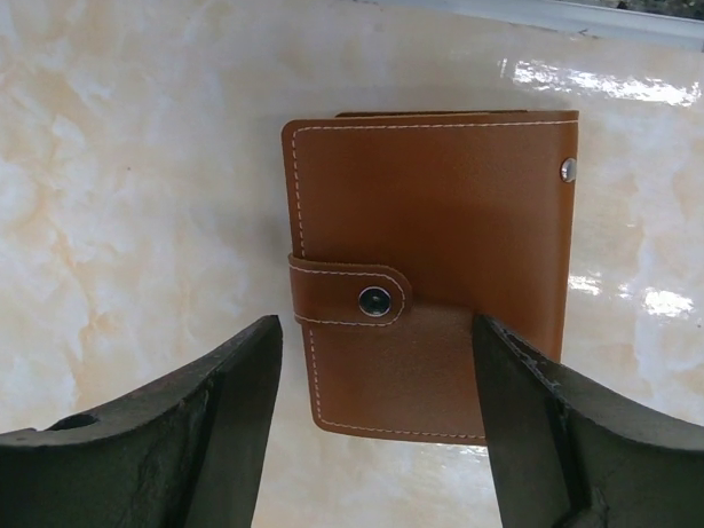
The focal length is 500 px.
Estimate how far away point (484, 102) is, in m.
0.144
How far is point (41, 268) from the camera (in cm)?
18.1
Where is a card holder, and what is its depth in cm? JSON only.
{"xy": [430, 192], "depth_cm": 12.6}
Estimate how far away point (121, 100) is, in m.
0.158
